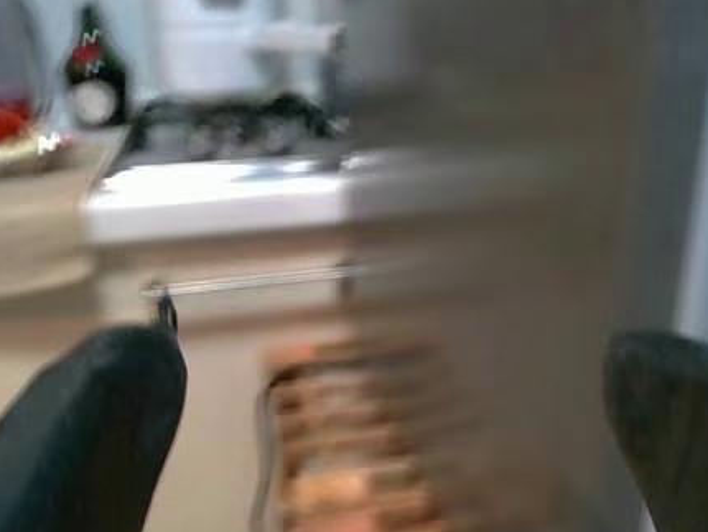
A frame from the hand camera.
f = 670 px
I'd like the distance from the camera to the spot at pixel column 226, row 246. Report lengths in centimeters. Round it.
64
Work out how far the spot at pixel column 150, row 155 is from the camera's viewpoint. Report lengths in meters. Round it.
0.70
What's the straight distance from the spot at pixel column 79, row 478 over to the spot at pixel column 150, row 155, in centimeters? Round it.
68
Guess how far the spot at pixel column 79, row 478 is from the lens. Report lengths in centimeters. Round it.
6
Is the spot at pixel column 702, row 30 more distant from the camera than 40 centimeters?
No.
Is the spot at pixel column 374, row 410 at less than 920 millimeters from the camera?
Yes.
